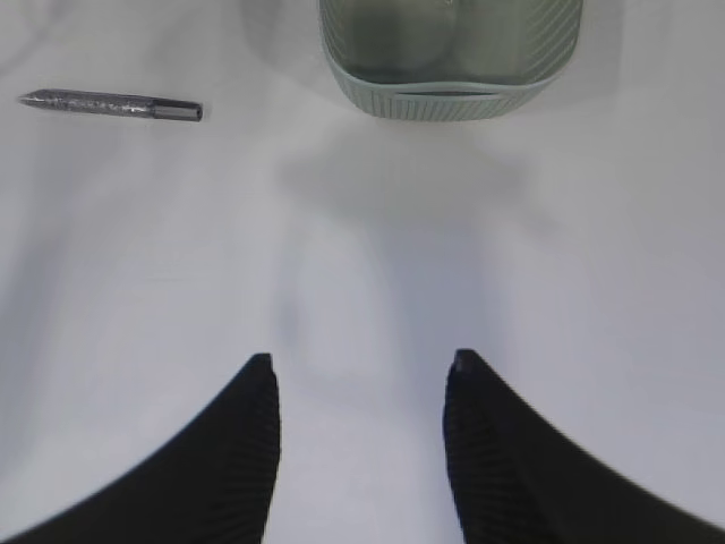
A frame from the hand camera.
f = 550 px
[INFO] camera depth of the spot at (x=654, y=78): 40.4 centimetres
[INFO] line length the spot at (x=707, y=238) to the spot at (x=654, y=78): 12.0 centimetres
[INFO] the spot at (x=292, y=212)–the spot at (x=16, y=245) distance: 19.8 centimetres
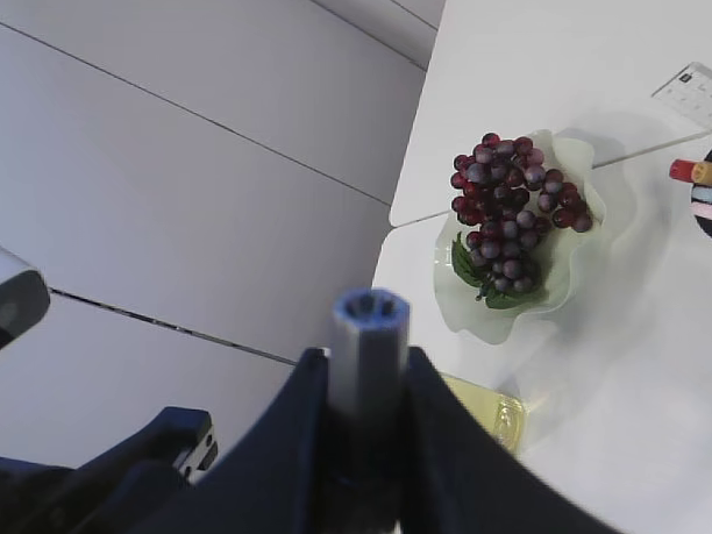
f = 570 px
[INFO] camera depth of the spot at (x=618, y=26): 59.7 centimetres
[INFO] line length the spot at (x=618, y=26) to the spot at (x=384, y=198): 79.0 centimetres
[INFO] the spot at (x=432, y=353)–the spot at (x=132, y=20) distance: 91.2 centimetres
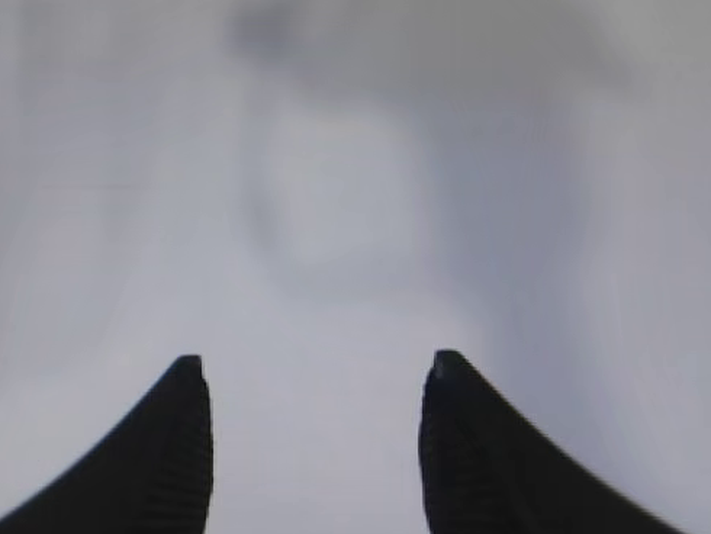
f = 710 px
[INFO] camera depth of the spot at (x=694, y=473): 35.7 centimetres
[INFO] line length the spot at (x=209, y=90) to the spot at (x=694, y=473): 29.9 centimetres
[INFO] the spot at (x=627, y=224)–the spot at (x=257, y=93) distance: 19.0 centimetres
